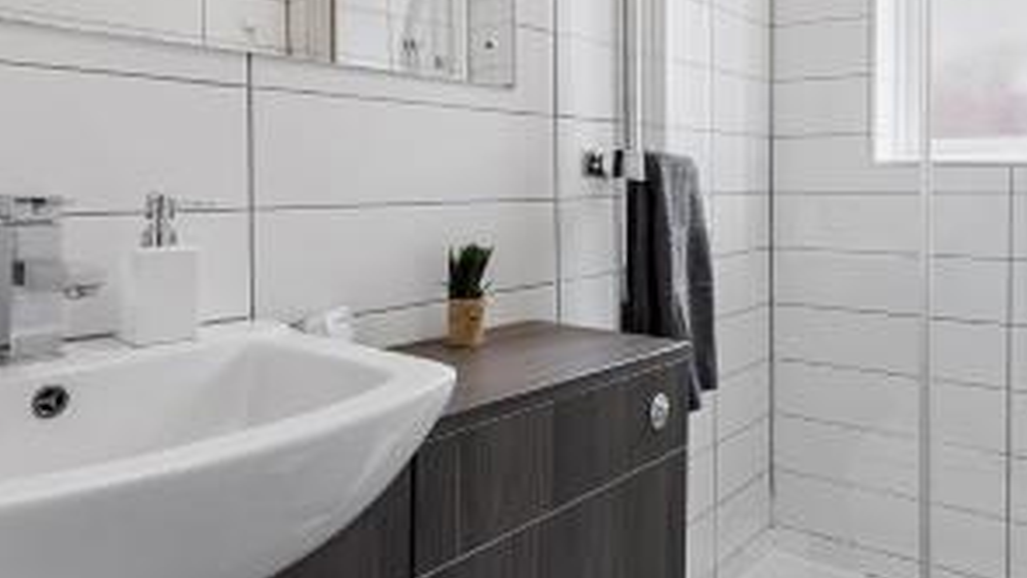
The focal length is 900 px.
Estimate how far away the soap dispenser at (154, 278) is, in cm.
93.6
